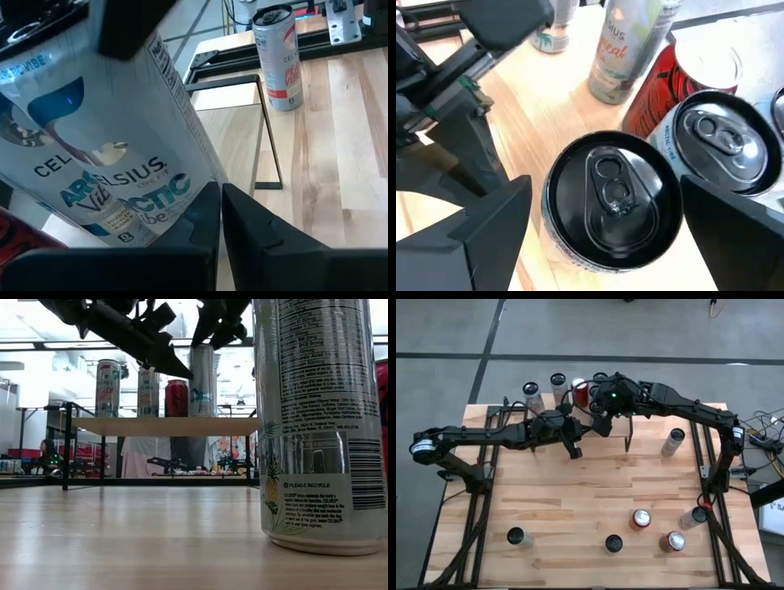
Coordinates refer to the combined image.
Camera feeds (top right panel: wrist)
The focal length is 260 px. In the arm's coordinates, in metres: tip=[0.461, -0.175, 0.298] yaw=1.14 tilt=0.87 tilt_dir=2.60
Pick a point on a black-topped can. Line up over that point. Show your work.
Black-topped can: pixel (613, 198)
Spot straight below the gripper: (612, 188)
Offset right in the picture ~ -0.001 m
Offset up in the picture ~ -0.006 m
Picture right, in the arm's axes = (cos(yaw), sin(yaw)) = (cos(1.14), sin(1.14)) = (0.418, 0.909)
Picture up, in the arm's axes = (-sin(yaw), cos(yaw)) = (-0.909, 0.418)
Move = offset right * picture right + offset up * picture up = -0.001 * (0.418, 0.909) + (-0.006) * (-0.909, 0.418) = (0.005, -0.003) m
Target = tip + move = (0.461, -0.175) + (0.005, -0.003) = (0.466, -0.178) m
Length of the move = sqrt(0.005**2 + (-0.003)**2) = 0.006 m
Already lined up (within 0.02 m)? 0.006 < 0.02, so yes
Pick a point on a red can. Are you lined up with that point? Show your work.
Red can: pixel (698, 69)
Spot straight below the gripper: (612, 188)
Offset right in the picture ~ 0.071 m
Offset up in the picture ~ 0.097 m
Picture right, in the arm's axes = (cos(yaw), sin(yaw)) = (cos(1.14), sin(1.14)) = (0.418, 0.909)
Picture up, in the arm's axes = (-sin(yaw), cos(yaw)) = (-0.909, 0.418)
Move = offset right * picture right + offset up * picture up = 0.071 * (0.418, 0.909) + 0.097 * (-0.909, 0.418) = (-0.058, 0.105) m
Target = tip + move = (0.461, -0.175) + (-0.058, 0.105) = (0.403, -0.070) m
Length of the move = sqrt((-0.058)**2 + 0.105**2) = 0.120 m
Lined up (within 0.02 m)? 0.120 >= 0.02, so no
